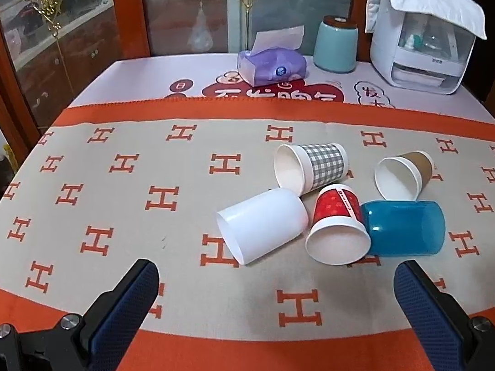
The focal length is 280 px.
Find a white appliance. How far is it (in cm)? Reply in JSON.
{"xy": [425, 27], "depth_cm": 53.2}
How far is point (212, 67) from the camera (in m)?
0.659
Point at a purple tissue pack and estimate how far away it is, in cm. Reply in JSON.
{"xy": [278, 64], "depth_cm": 57.7}
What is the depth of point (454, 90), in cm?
64.5
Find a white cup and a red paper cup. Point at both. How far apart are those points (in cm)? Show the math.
White cup: at (270, 218), depth ≈ 29.8 cm
Red paper cup: at (338, 239), depth ≈ 30.1 cm
Offset in the image plane ≈ 7.9 cm
Depth offset = 30.1 - 29.8 = 0.3 cm
Total distance = √(offset in the image plane² + depth offset²) = √(7.9² + 0.3²) = 7.9 cm
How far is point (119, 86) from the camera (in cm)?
59.6
